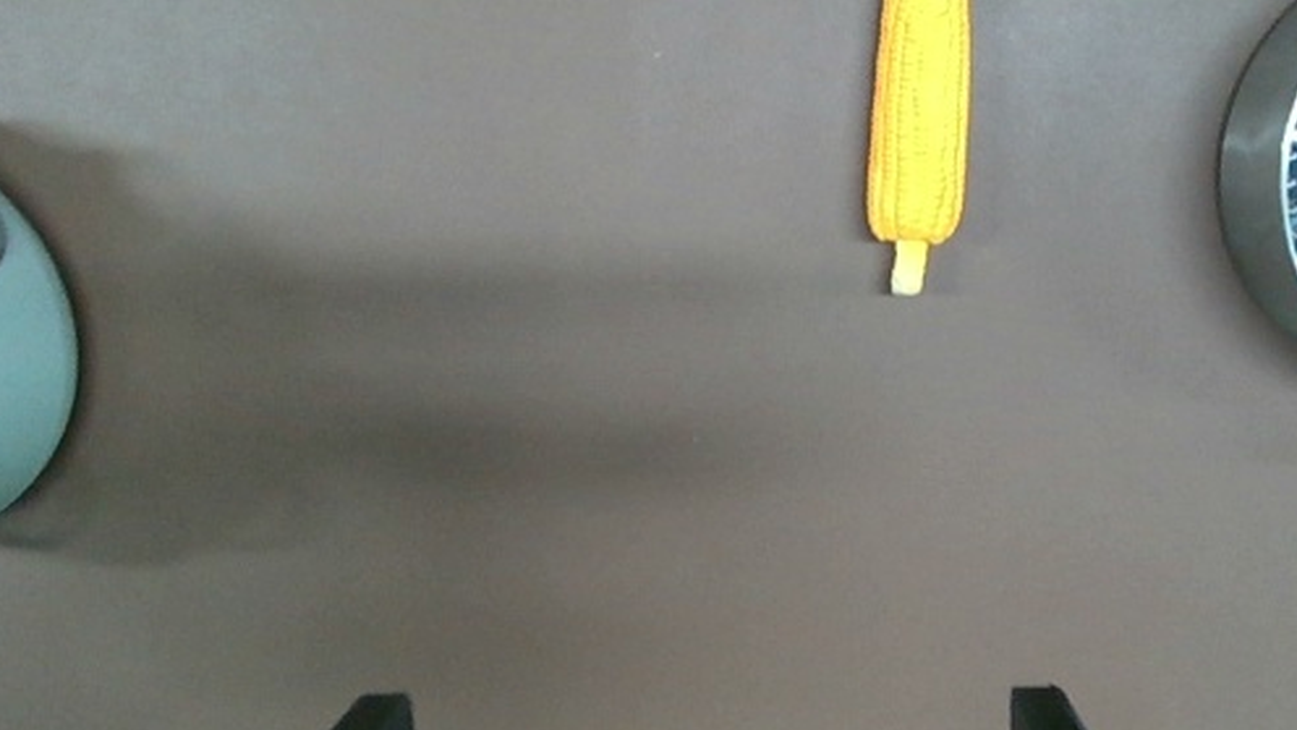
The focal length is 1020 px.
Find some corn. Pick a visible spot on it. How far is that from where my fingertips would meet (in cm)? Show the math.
Where the fingertips would meet: at (716, 705), depth ≈ 16.4 cm
Corn: at (919, 116), depth ≈ 51.0 cm
Ahead = object depth - fingertip depth = 51.0 - 16.4 = 34.6 cm
Right of the fingertips ≈ 7.9 cm
Down from the fingertips ≈ -17.1 cm
Distance = sqrt(ahead^2 + right^2 + down^2) = sqrt(34.6^2 + 7.9^2 + (-17.1)^2) = 39.4 cm
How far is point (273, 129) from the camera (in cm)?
55.8
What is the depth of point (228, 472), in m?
0.599
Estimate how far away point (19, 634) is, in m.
0.628
